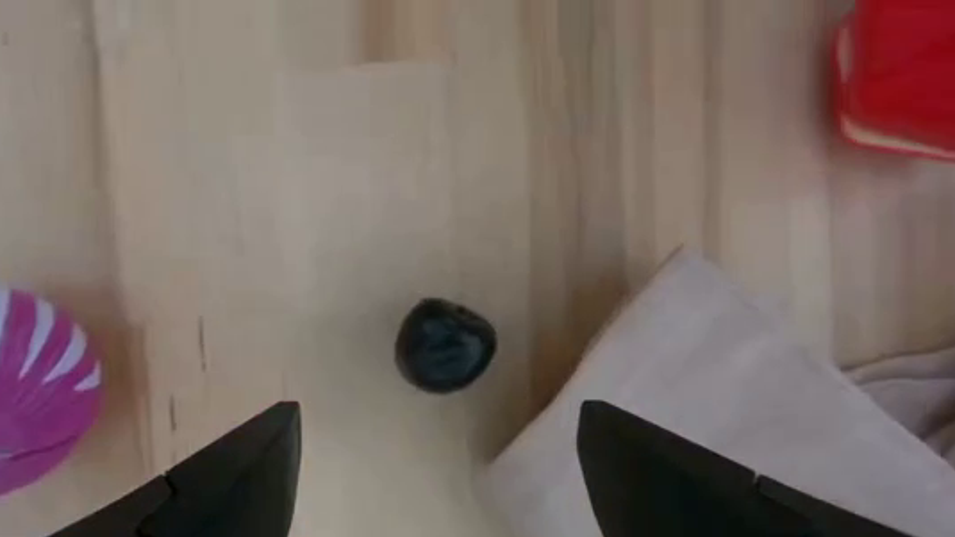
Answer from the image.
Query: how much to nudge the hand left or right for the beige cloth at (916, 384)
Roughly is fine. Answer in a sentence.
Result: Compared with the fingertips, the beige cloth at (916, 384) sits off to the side by 5 in to the right.
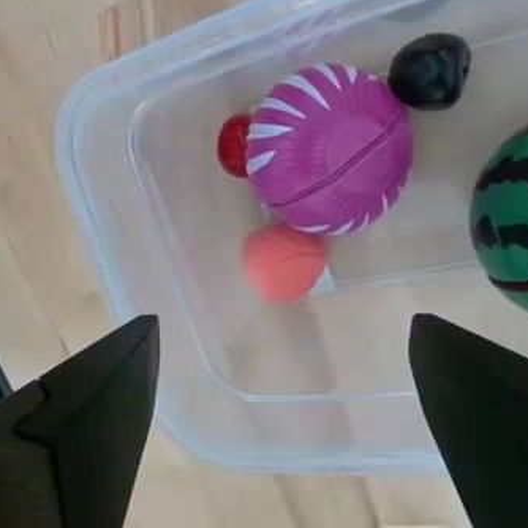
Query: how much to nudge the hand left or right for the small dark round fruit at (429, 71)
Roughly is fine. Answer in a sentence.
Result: Compared with the fingertips, the small dark round fruit at (429, 71) sits off to the side by 2 in to the right.
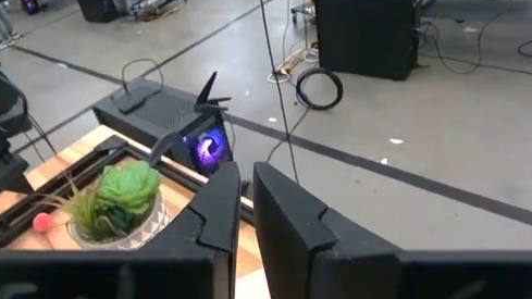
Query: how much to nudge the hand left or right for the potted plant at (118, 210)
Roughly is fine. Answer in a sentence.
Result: Compared with the fingertips, the potted plant at (118, 210) sits off to the side by 5 in to the left.
